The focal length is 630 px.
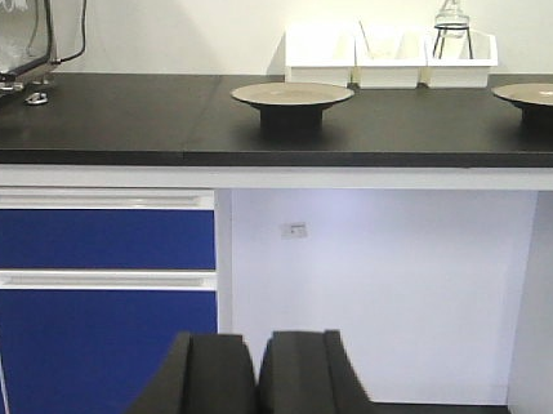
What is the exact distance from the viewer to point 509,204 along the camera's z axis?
4.559 feet

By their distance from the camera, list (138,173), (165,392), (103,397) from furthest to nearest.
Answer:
(103,397) → (138,173) → (165,392)

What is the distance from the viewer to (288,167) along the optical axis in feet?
3.212

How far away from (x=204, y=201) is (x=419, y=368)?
2.591ft

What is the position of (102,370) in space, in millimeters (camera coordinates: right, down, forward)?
(-309, 291, 1123)

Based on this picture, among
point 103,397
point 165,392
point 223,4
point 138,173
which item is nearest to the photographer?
point 165,392

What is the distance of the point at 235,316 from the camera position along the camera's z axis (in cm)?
148.6

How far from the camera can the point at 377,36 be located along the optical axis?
1.626m

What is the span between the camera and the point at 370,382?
1537mm

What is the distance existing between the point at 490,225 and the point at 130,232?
2.602 ft

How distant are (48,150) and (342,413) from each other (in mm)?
960

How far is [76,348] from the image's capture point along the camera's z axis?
43.61 inches

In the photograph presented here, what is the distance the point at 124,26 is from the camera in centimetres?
162.3

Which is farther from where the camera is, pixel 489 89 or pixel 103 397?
pixel 489 89

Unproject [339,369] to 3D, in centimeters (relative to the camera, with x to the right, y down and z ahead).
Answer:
(1.0, 2.5, 9.8)

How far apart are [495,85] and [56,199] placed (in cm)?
100.9

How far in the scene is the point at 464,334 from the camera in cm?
149.9

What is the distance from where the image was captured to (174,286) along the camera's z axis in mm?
1068

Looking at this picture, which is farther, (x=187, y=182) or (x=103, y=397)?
(x=103, y=397)

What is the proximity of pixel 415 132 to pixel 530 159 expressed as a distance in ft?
0.630

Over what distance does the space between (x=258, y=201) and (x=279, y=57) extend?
0.457 m

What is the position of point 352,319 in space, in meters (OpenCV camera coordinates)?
(0.176, 0.261, 1.488)

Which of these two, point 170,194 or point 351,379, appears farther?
point 170,194
